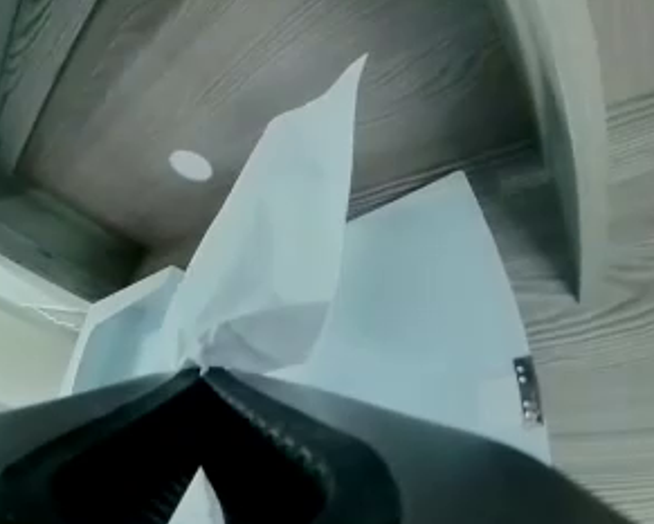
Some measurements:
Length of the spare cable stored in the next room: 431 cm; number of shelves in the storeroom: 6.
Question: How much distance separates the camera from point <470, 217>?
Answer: ~25.6 cm

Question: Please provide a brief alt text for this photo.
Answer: Black gripper pinching a thin white sheet

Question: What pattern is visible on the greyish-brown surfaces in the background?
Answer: A wood-grain pattern

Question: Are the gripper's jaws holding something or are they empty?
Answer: The jaws are holding a thin, white, sheet-like item.

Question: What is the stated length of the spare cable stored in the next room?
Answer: The spare cable is stated to be 431 cm long.

